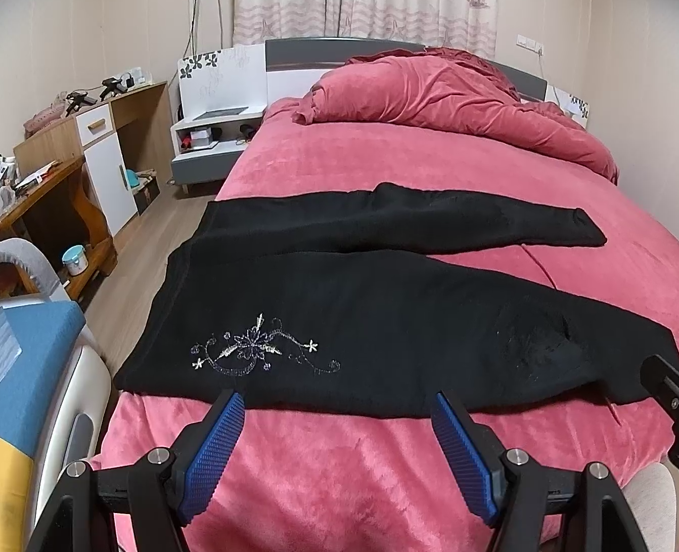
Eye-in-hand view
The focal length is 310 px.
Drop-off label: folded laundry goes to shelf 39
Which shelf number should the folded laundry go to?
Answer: shelf 39
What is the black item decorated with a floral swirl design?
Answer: a pair of pants
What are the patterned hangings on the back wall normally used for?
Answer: covering a window
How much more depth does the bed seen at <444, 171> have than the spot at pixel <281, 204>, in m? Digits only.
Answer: 0.222
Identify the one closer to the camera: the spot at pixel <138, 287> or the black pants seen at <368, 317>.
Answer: black pants seen at <368, 317>
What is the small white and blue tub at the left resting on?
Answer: a low wooden shelf
